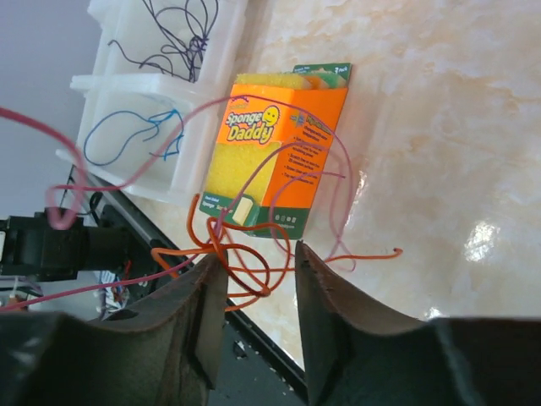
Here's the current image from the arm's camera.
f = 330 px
Query: camera to point (x=73, y=165) distance pls
In meters, please. Roughly is fine. Just the number.
Result: 0.69
Query: Is point (x=439, y=178) in excess of 0.4 m from the lens? Answer yes or no.
Result: no
Query: How much distance separates the camera from point (x=518, y=62) in meters? Roughly is fine. Just the number.
Result: 0.21
Query: Find the depth of point (x=116, y=35). In meters, please. Roughly is fine. Just the number.
Result: 0.43
Query: Distance of point (x=179, y=356) from camera < 0.04 m? Answer yes or no.
Result: no
Query: closer one? point (x=524, y=273) / point (x=412, y=12)
Result: point (x=524, y=273)
Query: How long would a straight line from point (x=179, y=356) to point (x=412, y=12) be in meters? Roughly is fine. Just the number.
Result: 0.30
Query: Estimate how far point (x=73, y=165) lies from point (x=439, y=178) in the physical scene. In meters, please. Roughly is fine. Just the number.
Result: 0.71
